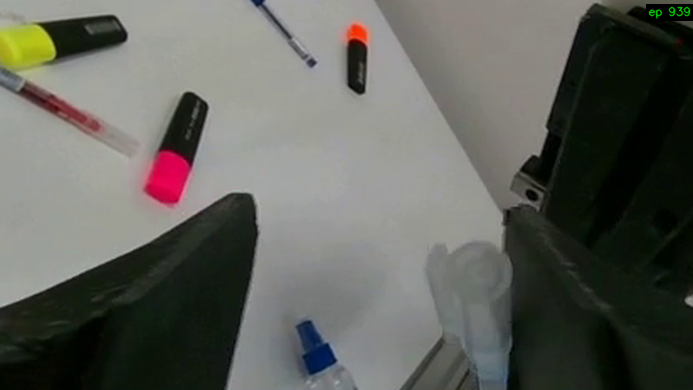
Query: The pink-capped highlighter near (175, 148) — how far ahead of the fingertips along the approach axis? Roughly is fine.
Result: 215 millimetres
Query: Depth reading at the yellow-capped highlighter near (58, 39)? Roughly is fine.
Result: 443 millimetres
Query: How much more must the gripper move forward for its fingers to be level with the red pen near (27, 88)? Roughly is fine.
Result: 206 millimetres
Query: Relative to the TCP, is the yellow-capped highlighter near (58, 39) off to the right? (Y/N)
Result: N
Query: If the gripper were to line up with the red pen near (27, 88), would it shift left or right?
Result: Left
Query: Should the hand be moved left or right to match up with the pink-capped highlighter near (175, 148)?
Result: Left
